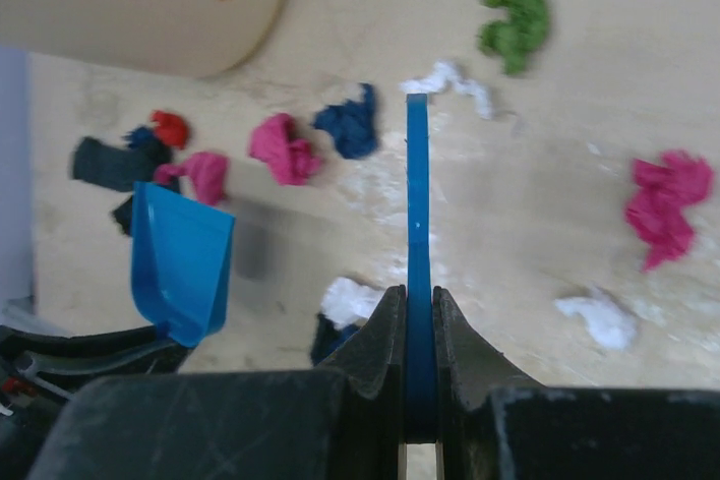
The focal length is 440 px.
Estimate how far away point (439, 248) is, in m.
0.343
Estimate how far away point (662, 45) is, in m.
0.265
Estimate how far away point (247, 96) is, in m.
0.405
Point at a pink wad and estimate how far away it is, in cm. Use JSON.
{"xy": [283, 152], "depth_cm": 35.3}
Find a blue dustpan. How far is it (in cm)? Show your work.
Position in the image: (181, 230)
Endpoints: (172, 338), (185, 197)
Size in the image = √((185 - 172)² + (338 - 197)²) = 142 px
Physical size ≈ 11.8 cm
Depth = focal length · physical size / size in the image = 440 · 11.8 / 142 = 36.6 cm
